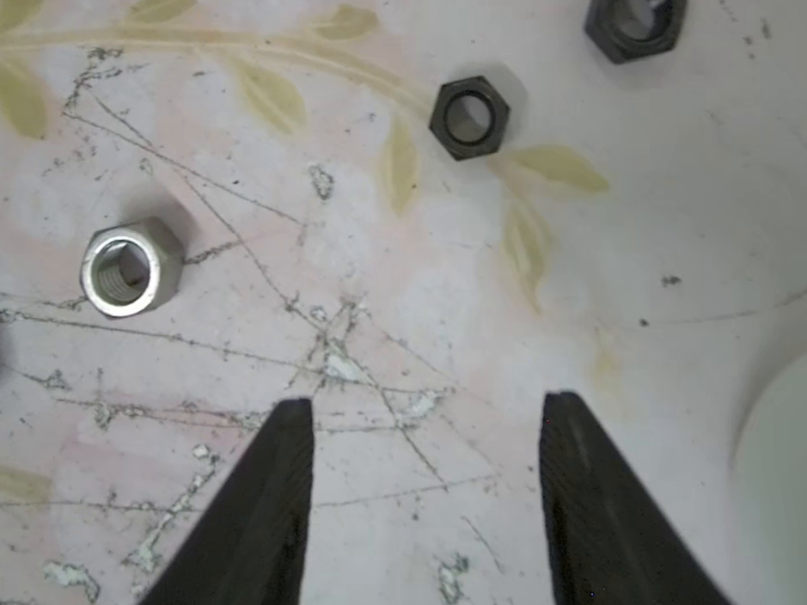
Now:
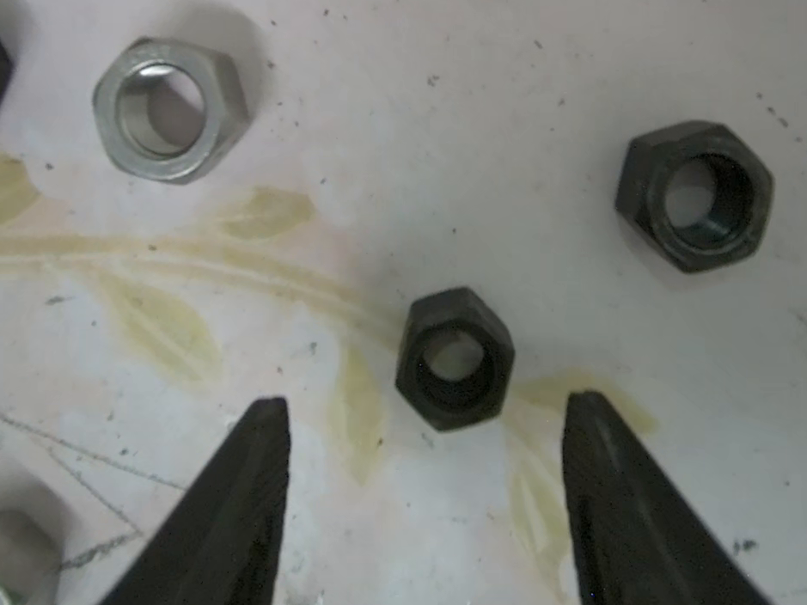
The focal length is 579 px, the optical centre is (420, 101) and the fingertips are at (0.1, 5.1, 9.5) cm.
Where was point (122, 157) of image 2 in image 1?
out of view
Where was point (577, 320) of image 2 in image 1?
[555, 108]
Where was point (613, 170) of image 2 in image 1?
[583, 6]
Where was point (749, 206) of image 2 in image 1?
[671, 16]
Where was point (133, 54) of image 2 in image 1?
out of view
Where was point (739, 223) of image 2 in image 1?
[663, 26]
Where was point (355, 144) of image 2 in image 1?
out of view
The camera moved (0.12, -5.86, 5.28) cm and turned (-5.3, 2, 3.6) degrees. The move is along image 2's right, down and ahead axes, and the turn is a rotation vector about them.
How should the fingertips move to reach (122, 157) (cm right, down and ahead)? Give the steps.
Same point in image 1: out of view, so can't triangulate
Depth ≈ 10.8 cm
Right of the camera = (x - centre x) · depth / focal length = (122 - 420) · 10.8 / 579 = -5.6 cm
Down from the camera = (y - centre y) · depth / focal length = (157 - 101) · 10.8 / 579 = 1.0 cm
Offset = (right, down, depth) - fingertips = (-5.6, 1.0, 10.8) - (0.1, 5.1, 9.5) = (-5.7, -4.1, 1.3) cm
Is that point where the fingertips would close? no
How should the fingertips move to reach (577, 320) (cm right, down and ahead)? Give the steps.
Same point in image 1: (555, 108)
Lens distortion: small
Corrected for the turn = (555, 108) rotated by (5.3, -2, -3.6) degrees = (533, 47)
Disparity in y = 47 - 320 = -273 px
Pixels from centre = 47 - 101 = -54 px
Depth = (focal length · move down - pixels from centre · move ahead) / disparity = (579 · (-5.86) - (-54) · 5.28) / (-273) = (-3392.94 - (-285.12)) / (-273) = -3107.82 / (-273) = 11.4 cm
Right of the camera ≈ 3.1 cm
Down from the camera ≈ 4.0 cm
Offset = (right, down, depth) - fingertips = (3.1, 4.0, 11.4) - (0.1, 5.1, 9.5) = (3.0, -1.1, 1.9) cm
Is that point where the fingertips would close? no
